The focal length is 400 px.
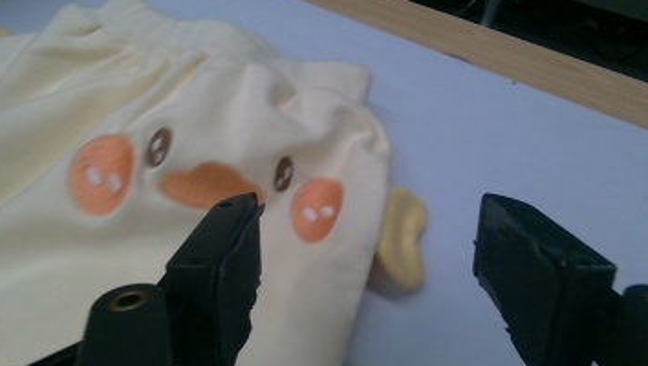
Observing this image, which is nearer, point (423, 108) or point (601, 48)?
point (423, 108)

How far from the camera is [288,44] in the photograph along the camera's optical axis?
272mm

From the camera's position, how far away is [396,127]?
22.6cm

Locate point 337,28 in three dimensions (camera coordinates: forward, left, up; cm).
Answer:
(29.0, -1.0, 11.2)

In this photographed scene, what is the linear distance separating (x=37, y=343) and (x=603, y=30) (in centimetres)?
209.5

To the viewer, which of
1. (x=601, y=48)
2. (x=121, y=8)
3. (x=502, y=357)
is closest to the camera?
(x=502, y=357)

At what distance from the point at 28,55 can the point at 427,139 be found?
0.690ft

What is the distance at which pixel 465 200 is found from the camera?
19.4cm

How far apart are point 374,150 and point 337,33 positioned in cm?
14.3

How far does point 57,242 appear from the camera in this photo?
14.7 centimetres

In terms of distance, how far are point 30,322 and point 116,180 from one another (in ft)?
0.183

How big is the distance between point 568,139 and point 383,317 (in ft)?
0.525

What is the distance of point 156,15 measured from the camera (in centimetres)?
23.4

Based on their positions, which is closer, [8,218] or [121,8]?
[8,218]

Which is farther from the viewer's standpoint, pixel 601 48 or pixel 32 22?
pixel 601 48

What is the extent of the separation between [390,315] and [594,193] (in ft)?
0.433

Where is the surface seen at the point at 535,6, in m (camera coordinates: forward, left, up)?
(1.654, -0.885, 0.739)

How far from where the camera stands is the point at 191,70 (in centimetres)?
18.2

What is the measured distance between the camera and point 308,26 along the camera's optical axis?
28.9 centimetres

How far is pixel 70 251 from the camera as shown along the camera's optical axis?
146 mm

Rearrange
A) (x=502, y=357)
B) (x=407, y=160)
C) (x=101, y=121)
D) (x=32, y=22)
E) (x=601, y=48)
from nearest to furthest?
1. (x=502, y=357)
2. (x=101, y=121)
3. (x=407, y=160)
4. (x=32, y=22)
5. (x=601, y=48)

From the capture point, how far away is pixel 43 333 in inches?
5.24

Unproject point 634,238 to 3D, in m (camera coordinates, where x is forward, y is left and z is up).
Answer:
(0.184, -0.148, -0.027)
